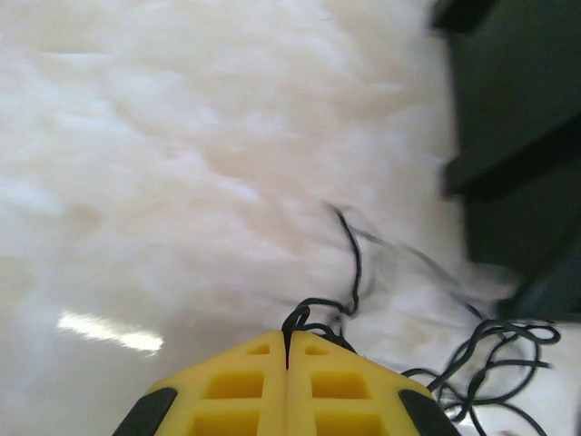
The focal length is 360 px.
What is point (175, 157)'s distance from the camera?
0.430 ft

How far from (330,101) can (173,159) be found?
0.232 ft

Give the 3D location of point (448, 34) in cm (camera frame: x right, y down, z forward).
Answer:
(8.1, -9.2, 17.5)

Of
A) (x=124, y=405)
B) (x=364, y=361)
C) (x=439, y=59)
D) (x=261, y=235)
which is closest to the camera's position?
(x=364, y=361)

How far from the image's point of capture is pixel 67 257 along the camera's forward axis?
4.45 inches

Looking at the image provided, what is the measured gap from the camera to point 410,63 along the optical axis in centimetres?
17.0

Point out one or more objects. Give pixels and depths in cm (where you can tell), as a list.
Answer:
- thin black cable (358,264)
- black bin (517,136): 10.9 cm

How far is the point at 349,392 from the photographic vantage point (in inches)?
2.88

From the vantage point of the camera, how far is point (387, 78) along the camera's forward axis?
0.164 metres

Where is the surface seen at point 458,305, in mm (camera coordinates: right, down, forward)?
(66, 32, 135)

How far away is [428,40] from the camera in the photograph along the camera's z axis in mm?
178

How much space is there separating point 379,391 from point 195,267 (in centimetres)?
7.5

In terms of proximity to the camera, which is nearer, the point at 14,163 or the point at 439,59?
the point at 14,163

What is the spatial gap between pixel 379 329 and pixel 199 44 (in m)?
0.134

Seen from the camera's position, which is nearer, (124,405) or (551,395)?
(124,405)

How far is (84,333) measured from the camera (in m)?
0.107

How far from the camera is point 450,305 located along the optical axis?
5.27 inches

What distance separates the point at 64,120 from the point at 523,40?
0.167 metres
